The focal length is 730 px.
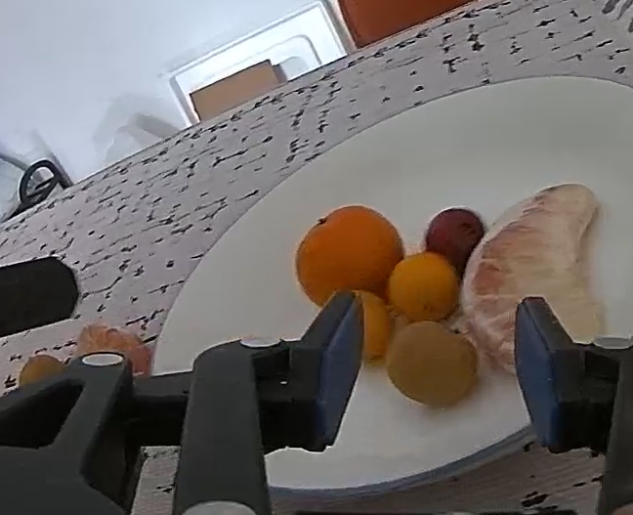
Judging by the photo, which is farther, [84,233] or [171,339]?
[84,233]

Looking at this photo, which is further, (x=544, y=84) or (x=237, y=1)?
(x=237, y=1)

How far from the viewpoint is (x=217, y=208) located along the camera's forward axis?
443 mm

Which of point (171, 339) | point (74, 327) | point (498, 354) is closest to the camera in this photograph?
point (498, 354)

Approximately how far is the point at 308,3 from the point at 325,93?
1330mm

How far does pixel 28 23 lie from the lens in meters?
1.85

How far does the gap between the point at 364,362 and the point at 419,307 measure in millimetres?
33

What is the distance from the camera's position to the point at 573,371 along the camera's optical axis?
0.313 ft

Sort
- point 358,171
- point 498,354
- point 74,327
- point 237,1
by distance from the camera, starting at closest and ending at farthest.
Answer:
point 498,354
point 358,171
point 74,327
point 237,1

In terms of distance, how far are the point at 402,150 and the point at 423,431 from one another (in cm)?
14.7

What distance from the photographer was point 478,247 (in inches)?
9.85

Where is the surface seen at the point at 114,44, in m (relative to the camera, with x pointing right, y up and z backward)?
(-0.559, 0.552, -1.864)

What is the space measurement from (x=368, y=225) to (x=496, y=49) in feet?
0.70

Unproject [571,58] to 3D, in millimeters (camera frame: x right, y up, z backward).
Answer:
(140, 109, -374)

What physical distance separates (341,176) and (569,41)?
17.2 cm

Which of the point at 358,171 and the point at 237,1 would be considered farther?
the point at 237,1

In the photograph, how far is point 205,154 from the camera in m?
0.54

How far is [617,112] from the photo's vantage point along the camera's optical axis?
250 mm

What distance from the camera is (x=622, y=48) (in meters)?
0.35

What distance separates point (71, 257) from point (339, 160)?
0.867ft

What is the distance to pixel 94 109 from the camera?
6.498 feet

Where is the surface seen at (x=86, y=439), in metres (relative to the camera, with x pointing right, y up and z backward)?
(-0.026, -0.021, -0.077)

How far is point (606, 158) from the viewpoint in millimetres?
253
